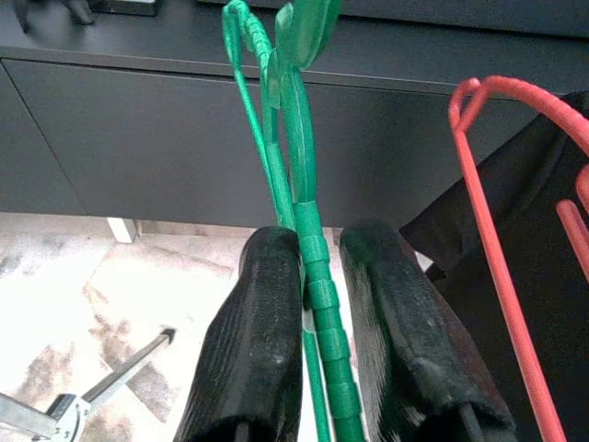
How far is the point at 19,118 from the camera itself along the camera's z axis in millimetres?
507

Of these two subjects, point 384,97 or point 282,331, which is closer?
point 282,331

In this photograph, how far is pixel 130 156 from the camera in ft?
1.870

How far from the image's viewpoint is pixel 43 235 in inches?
35.74

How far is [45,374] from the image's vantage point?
72.9cm

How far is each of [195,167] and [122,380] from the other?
0.373 meters

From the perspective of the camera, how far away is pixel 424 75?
0.503 meters

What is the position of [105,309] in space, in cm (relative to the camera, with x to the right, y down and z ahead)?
(-42.4, 19.4, 81.9)

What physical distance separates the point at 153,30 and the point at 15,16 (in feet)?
0.549

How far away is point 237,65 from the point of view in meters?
0.212

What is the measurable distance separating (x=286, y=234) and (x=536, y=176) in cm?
31.2

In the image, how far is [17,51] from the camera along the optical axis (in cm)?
43.5

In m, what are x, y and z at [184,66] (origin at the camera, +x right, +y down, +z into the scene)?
(-0.140, -0.191, 0.459)

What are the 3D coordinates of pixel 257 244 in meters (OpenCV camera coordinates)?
(-0.009, 0.005, 0.084)

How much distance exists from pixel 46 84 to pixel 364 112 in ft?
1.358

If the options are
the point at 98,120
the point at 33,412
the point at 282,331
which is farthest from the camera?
the point at 98,120

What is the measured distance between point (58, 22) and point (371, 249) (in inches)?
22.48

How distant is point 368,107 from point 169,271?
2.018ft

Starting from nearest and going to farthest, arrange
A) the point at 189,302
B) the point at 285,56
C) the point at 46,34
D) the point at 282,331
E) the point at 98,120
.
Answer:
the point at 282,331
the point at 285,56
the point at 46,34
the point at 98,120
the point at 189,302

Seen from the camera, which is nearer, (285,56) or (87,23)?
(285,56)

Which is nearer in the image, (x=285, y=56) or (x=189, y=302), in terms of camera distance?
(x=285, y=56)

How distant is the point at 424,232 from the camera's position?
426mm

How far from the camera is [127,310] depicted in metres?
0.822
